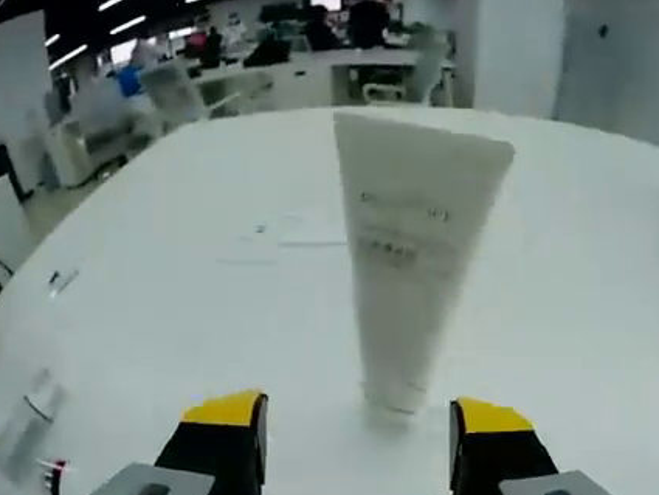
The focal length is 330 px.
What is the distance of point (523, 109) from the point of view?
213.9 centimetres

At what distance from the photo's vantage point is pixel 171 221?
0.44m

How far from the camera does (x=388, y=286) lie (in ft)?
0.40

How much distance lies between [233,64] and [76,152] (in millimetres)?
1725

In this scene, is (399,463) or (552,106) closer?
(399,463)

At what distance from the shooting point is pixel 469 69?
6.992 ft

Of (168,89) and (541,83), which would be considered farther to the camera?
(541,83)

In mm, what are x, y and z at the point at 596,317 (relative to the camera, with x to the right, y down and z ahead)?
(259, 68, 236)

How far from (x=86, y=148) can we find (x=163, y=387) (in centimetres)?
250.2

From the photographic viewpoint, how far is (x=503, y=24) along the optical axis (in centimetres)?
175.9

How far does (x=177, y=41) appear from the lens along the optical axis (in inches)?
165.37

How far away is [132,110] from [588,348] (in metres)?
2.86

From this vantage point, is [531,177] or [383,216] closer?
[383,216]

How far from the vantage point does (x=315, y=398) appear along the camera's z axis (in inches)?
8.70

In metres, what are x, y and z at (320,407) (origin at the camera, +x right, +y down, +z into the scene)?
(-0.008, 0.114, 0.214)

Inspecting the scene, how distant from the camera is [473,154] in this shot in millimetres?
83

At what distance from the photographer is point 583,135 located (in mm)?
664

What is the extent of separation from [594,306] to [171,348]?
1.347 feet

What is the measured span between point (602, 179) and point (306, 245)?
57.0 centimetres

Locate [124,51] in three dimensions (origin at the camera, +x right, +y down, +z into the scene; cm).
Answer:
(-334.8, -312.7, 381.8)

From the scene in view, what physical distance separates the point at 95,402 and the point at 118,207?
1.314 ft

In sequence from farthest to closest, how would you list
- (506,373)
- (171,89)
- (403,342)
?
(171,89) → (506,373) → (403,342)

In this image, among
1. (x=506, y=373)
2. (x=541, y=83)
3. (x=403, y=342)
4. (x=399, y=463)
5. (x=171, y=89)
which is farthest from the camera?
(x=541, y=83)
